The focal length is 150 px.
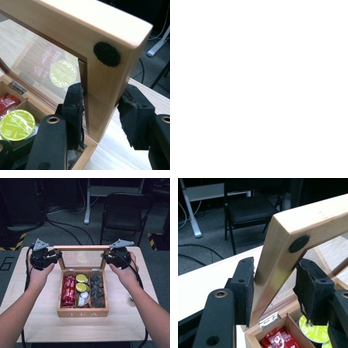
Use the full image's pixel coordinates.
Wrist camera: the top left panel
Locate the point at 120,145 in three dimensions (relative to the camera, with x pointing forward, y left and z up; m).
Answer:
(0.326, -0.076, -0.129)

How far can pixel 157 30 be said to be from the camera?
1.871 meters

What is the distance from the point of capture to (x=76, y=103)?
0.078m

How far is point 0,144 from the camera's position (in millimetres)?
62

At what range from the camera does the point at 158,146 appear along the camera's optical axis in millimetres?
69

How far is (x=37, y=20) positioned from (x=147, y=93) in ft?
1.369

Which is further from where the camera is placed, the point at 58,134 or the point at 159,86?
the point at 159,86

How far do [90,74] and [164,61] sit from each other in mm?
1778

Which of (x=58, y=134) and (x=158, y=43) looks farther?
(x=158, y=43)

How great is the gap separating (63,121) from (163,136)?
0.042 m

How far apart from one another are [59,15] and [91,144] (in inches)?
8.75

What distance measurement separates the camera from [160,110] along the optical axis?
0.400m

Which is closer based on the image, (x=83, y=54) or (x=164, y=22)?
(x=83, y=54)

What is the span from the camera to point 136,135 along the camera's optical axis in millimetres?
79

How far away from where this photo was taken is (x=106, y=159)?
0.304m

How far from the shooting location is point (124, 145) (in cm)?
32.7

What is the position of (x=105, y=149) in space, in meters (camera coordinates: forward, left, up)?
(0.316, -0.042, -0.134)

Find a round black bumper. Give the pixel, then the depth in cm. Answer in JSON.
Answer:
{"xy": [107, 54], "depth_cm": 6.1}
